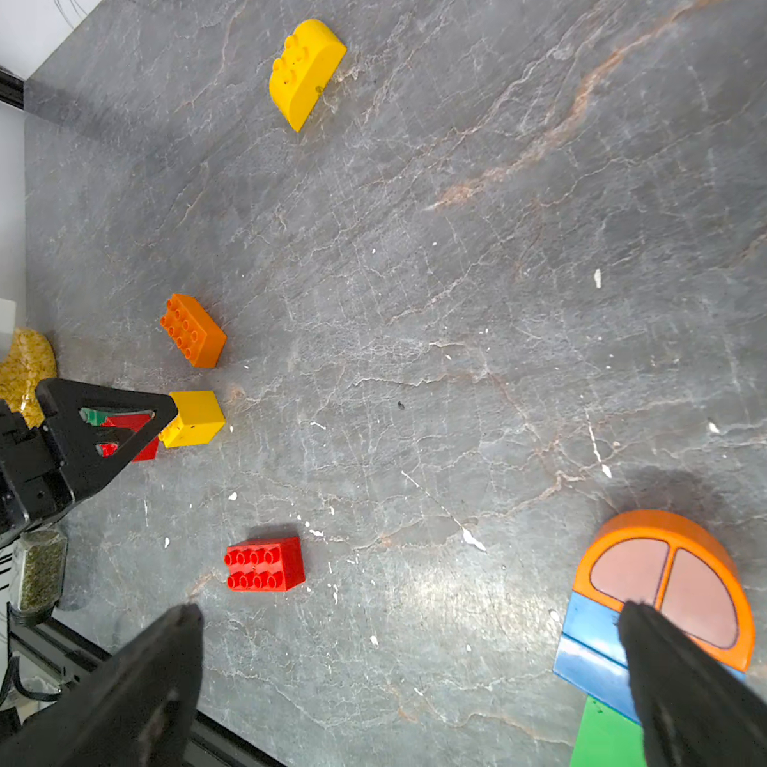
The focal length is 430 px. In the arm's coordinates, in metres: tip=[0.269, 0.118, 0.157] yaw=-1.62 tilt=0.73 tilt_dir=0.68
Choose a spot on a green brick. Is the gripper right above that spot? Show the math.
Green brick: at (610, 736)
Going straight down, the gripper lands at: (564, 504)
Offset right in the image ≈ 0.024 m
Offset up in the image ≈ -0.085 m
Image right, in the arm's axes = (cos(yaw), sin(yaw)) = (cos(-1.62), sin(-1.62)) = (-0.049, -0.999)
Image up, in the arm's axes = (-sin(yaw), cos(yaw)) = (0.999, -0.049)
Move = offset right · image right + offset up · image up = 0.024 · (-0.049, -0.999) + (-0.085) · (0.999, -0.049) = (-0.086, -0.020) m
Target = tip + move = (0.269, 0.118) + (-0.086, -0.020) = (0.183, 0.098) m
Length of the move = √((-0.086)² + (-0.020)²) = 0.088 m
Lined up (within 0.02 m)? 0.088 ≥ 0.02, so no
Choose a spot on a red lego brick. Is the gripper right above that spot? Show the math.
Red lego brick: at (265, 563)
Going straight down, the gripper lands at: (564, 504)
Offset right in the image ≈ -0.210 m
Offset up in the image ≈ -0.061 m
Image right, in the arm's axes = (cos(yaw), sin(yaw)) = (cos(-1.62), sin(-1.62)) = (-0.049, -0.999)
Image up, in the arm's axes = (-sin(yaw), cos(yaw)) = (0.999, -0.049)
Move = offset right · image right + offset up · image up = -0.210 · (-0.049, -0.999) + (-0.061) · (0.999, -0.049) = (-0.051, 0.213) m
Target = tip + move = (0.269, 0.118) + (-0.051, 0.213) = (0.218, 0.331) m
Length of the move = √((-0.051)² + 0.213²) = 0.219 m
Lined up (within 0.02 m)? 0.219 ≥ 0.02, so no
